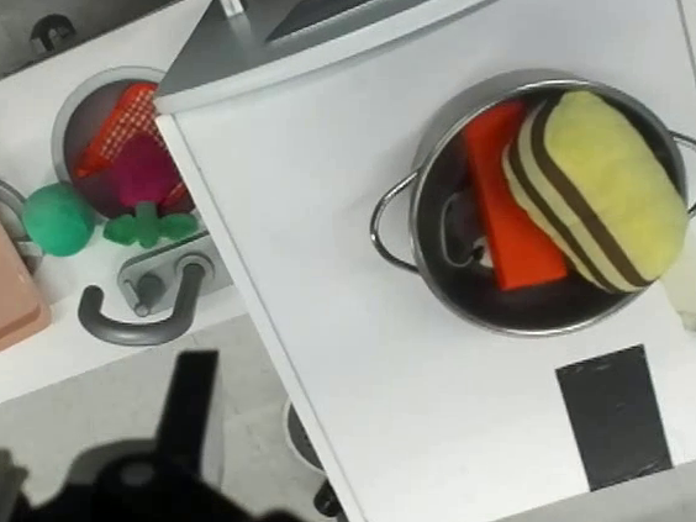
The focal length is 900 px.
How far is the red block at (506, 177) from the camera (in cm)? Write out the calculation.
True span ≈ 8.5 cm
Edges: (488, 110), (535, 285)
Span in pixels = √((535 − 488)² + (285 − 110)²) = 181 px
Distance from the camera = focal length × true span ÷ span in pixels = 900 × 8.5 ÷ 181 = 42.3 cm
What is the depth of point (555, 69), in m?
0.438
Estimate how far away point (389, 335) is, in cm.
50.1
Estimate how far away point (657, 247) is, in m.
0.380
